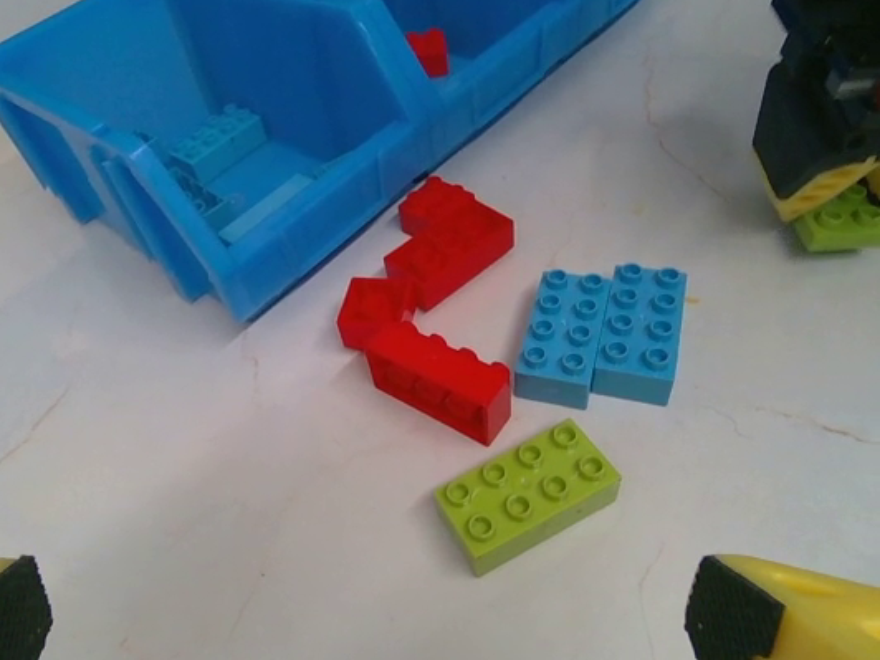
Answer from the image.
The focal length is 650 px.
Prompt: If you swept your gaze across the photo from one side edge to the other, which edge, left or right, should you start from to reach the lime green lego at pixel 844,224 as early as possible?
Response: Right.

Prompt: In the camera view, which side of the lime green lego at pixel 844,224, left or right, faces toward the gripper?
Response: Left.

